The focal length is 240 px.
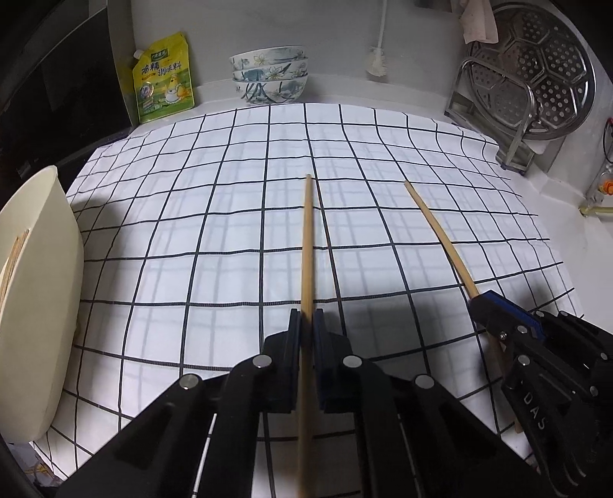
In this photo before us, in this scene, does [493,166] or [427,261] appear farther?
[493,166]

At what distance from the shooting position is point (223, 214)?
17.6 cm

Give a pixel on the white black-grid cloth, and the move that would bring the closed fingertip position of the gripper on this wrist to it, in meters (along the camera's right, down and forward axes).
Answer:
(229, 230), offset (-0.057, -0.055, 0.036)

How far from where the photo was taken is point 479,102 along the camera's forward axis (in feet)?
0.934

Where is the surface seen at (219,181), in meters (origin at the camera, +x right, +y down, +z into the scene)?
(-0.081, -0.070, 0.200)

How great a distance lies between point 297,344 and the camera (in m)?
0.091

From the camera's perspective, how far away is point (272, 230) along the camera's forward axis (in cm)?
16.8

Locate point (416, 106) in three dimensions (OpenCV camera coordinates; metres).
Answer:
(0.237, -0.324, 0.389)

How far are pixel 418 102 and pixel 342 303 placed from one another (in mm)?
488

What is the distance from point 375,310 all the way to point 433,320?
40mm

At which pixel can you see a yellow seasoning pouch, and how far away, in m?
[163, 78], 0.284 m

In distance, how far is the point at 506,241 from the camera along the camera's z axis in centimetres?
17.4

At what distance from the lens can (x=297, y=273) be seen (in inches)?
5.81

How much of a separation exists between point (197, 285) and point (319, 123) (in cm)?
24.3

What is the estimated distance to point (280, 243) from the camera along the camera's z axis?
0.161m

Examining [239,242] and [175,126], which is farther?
[175,126]

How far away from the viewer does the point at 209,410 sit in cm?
6.4

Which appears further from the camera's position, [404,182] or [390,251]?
[404,182]

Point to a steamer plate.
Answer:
(528, 76)

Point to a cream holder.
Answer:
(38, 287)

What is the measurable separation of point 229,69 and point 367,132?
30.0cm
